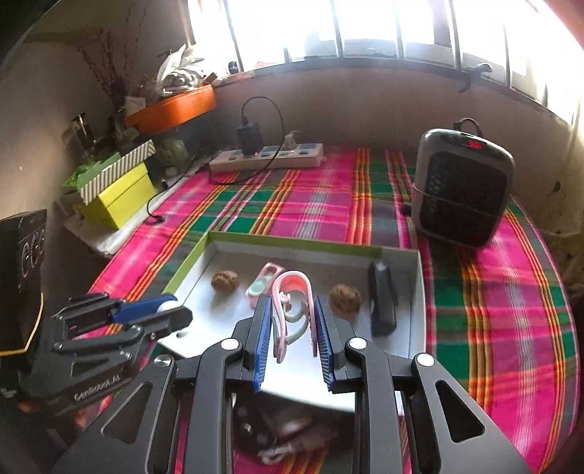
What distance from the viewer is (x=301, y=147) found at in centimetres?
44.7

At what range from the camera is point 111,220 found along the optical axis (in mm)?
389

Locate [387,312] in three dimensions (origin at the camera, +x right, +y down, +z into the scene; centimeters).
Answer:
(7.8, 5.5, 16.2)

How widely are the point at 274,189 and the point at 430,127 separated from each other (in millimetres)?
386

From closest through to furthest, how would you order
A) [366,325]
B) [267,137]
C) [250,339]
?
[250,339] → [366,325] → [267,137]

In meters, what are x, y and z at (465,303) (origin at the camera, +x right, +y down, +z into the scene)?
(0.181, 0.061, 0.175)

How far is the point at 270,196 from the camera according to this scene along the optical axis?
1.193ft

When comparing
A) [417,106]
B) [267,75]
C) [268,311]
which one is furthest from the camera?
[267,75]

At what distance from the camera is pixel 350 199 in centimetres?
32.6

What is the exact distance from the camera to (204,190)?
43.7 cm

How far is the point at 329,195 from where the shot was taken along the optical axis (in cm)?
34.2

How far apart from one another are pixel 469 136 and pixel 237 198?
1.175 ft

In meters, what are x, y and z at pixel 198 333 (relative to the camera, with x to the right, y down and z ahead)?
(-0.094, 0.091, 0.203)

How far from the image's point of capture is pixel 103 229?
1.398 ft

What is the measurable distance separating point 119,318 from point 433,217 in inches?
12.57

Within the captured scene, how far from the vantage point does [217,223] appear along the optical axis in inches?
13.28

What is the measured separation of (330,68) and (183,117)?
14.68 inches

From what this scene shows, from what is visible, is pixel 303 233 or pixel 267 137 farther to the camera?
pixel 267 137

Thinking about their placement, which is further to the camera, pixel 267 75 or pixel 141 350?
pixel 267 75

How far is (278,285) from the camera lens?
0.12 m

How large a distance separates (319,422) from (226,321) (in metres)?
0.13

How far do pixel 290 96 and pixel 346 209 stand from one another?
1.212 feet

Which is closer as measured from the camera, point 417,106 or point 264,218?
point 264,218
